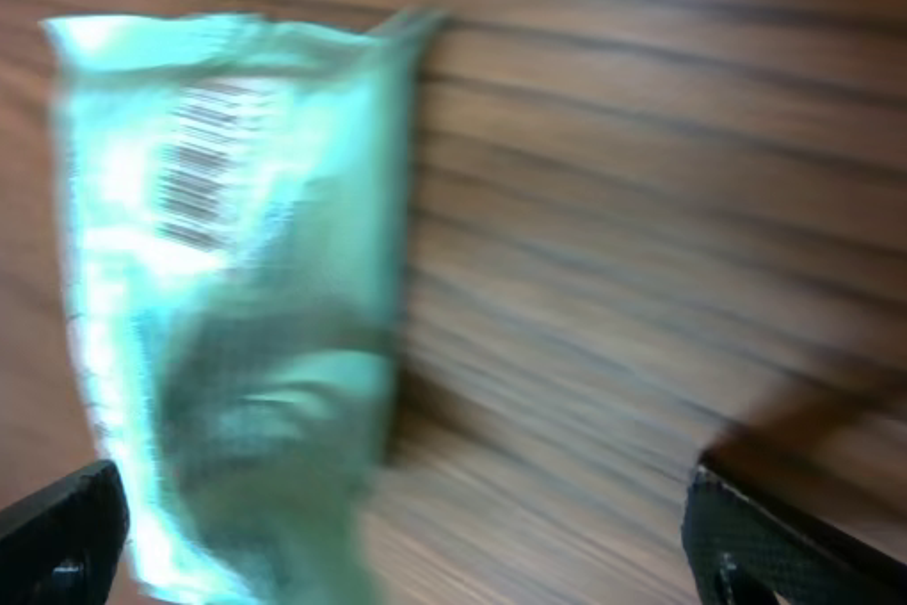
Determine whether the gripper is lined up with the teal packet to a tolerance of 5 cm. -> No.
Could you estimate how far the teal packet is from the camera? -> 8.7 cm.
